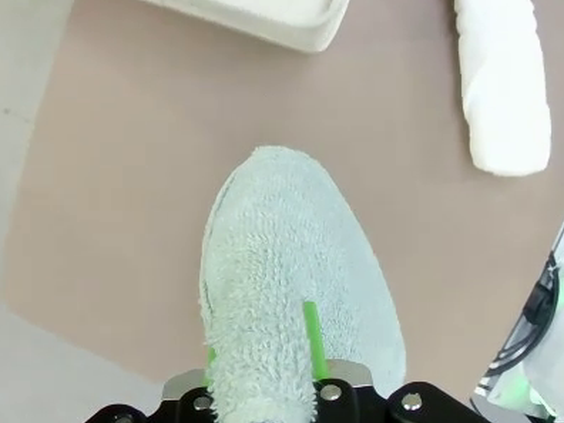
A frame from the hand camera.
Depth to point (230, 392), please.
roughly 0.107 m
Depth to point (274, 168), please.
roughly 0.217 m
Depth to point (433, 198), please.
roughly 0.531 m
